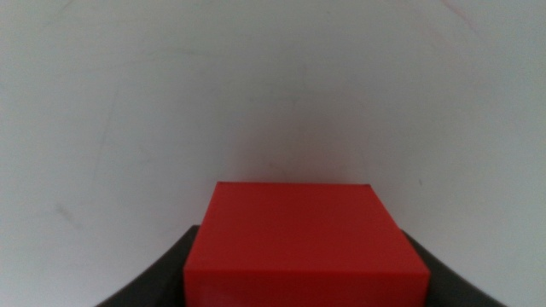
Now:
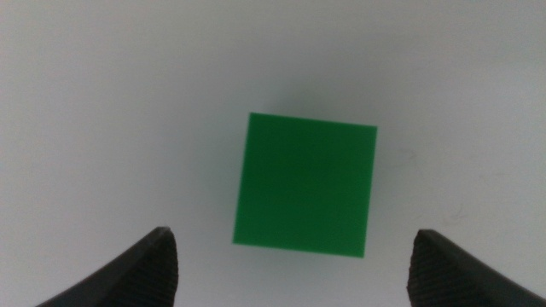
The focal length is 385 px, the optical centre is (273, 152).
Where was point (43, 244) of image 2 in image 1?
out of view
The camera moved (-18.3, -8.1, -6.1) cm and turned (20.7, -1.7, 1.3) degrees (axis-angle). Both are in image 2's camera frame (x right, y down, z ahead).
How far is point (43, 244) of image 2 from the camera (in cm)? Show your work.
In image 1: out of view, so can't triangulate
Estimated depth ≈ 18.9 cm
